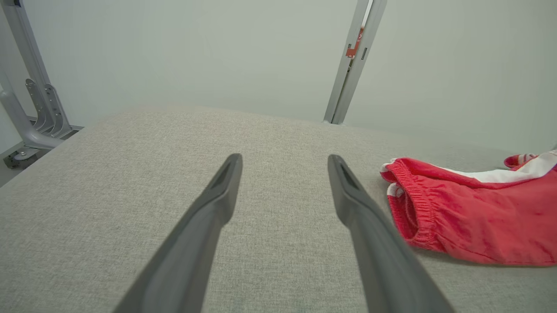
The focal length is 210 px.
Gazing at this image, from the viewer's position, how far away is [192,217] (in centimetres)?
7.0

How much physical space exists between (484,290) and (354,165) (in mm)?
194

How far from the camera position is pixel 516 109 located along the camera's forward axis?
74.3 centimetres

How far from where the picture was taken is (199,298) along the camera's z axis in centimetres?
6.1

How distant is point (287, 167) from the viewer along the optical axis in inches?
11.84

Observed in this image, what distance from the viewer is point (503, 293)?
0.647ft

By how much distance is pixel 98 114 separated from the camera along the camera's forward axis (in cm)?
78.0

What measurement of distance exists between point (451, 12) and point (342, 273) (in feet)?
2.563

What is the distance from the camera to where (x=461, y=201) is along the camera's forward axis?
0.216 meters

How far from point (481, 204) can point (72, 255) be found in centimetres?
39.6

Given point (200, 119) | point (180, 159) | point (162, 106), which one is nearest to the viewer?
point (180, 159)

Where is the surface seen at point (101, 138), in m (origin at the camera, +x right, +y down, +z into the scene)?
(-0.269, -0.017, 0.317)

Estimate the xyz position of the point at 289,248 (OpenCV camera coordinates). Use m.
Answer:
(0.011, 0.096, 0.206)

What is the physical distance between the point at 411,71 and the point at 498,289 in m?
0.660

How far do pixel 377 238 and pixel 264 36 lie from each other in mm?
680

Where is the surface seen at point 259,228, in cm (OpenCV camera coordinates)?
(-1.9, 8.2, 21.8)

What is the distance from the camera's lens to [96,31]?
62.4cm

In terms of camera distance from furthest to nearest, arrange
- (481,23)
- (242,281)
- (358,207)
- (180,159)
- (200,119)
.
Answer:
(481,23), (200,119), (180,159), (242,281), (358,207)

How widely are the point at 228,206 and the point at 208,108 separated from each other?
1.315 feet

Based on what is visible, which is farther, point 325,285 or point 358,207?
point 325,285

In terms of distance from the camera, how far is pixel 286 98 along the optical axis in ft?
2.424

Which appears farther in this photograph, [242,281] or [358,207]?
[242,281]

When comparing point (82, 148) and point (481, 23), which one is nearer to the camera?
point (82, 148)
